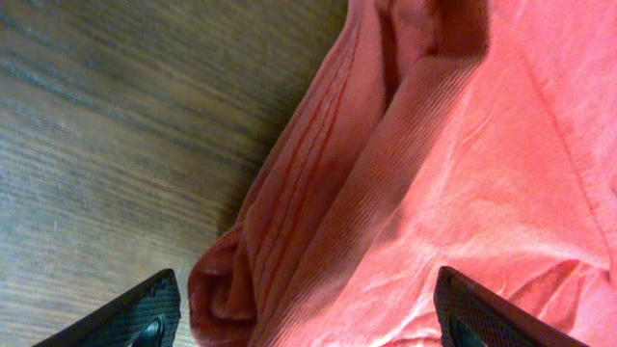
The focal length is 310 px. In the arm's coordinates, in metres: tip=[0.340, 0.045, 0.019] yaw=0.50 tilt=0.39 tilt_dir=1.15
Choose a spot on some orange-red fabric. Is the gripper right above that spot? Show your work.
Orange-red fabric: pixel (440, 165)
Spot straight below the gripper: (307, 284)
Offset right in the picture ~ 0.064 m
Offset up in the picture ~ 0.030 m
Picture right, in the arm's axes = (cos(yaw), sin(yaw)) = (cos(0.50), sin(0.50)) = (0.878, 0.479)
Picture up, in the arm's axes = (-sin(yaw), cos(yaw)) = (-0.479, 0.878)
Move = offset right * picture right + offset up * picture up = 0.064 * (0.878, 0.479) + 0.030 * (-0.479, 0.878) = (0.042, 0.057) m
New position = tip + move = (0.340, 0.045) + (0.042, 0.057) = (0.382, 0.102) m
Length of the move = sqrt(0.042**2 + 0.057**2) = 0.071 m
Lined up (within 0.02 m)? 0.071 >= 0.02, so no
